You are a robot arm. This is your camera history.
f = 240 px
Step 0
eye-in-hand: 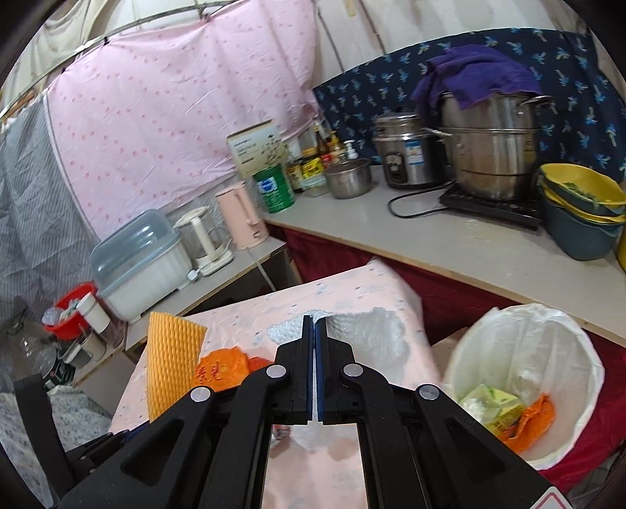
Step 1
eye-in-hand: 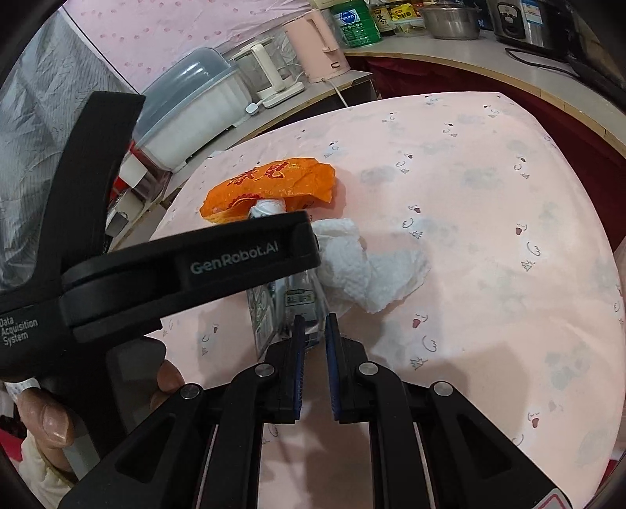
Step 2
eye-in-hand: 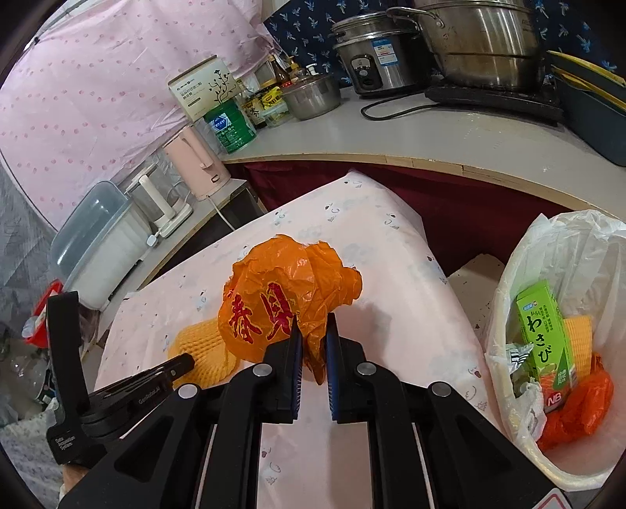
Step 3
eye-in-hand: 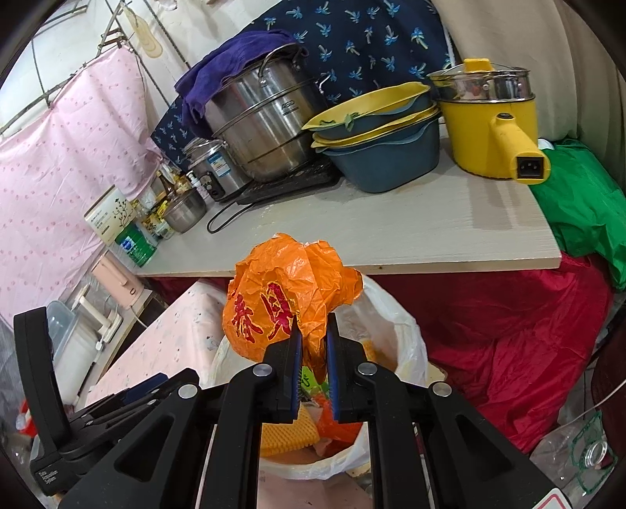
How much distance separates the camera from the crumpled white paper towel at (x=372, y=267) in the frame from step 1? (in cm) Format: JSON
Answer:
{"result_cm": 14.7}
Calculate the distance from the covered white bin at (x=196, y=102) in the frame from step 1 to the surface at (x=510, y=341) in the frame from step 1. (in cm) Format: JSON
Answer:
{"result_cm": 79.5}
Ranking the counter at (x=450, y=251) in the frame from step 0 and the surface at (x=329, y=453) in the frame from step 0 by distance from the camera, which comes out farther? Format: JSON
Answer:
{"result": "counter at (x=450, y=251) in the frame from step 0"}
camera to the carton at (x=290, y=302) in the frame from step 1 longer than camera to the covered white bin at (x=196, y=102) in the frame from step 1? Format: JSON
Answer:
{"result": false}
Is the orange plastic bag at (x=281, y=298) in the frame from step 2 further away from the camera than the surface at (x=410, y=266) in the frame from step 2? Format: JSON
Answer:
{"result": false}
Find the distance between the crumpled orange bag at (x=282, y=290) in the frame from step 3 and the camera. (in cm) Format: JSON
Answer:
{"result_cm": 12.7}
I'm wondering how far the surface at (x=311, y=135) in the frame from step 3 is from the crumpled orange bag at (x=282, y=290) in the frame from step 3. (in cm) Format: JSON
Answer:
{"result_cm": 45.9}
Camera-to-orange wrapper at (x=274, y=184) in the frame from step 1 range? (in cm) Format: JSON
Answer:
{"result_cm": 20.1}
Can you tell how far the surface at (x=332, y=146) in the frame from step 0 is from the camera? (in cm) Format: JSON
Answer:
{"result_cm": 108.6}
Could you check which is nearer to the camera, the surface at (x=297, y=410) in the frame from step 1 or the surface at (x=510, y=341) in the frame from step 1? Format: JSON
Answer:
{"result": "surface at (x=297, y=410) in the frame from step 1"}
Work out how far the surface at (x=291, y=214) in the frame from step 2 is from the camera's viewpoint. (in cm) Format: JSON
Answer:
{"result_cm": 36.0}
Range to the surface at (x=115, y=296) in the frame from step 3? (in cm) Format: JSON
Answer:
{"result_cm": 75.9}
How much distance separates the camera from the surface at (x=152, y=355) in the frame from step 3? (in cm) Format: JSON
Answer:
{"result_cm": 41.2}
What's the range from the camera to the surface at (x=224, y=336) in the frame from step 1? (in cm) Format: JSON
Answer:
{"result_cm": 19.4}
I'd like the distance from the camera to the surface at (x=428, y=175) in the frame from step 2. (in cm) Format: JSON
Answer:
{"result_cm": 30.2}
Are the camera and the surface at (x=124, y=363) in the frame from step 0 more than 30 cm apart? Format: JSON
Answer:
{"result": true}
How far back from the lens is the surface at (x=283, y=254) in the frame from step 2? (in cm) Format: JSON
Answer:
{"result_cm": 12.7}
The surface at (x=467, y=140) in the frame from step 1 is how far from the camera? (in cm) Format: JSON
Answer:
{"result_cm": 19.4}
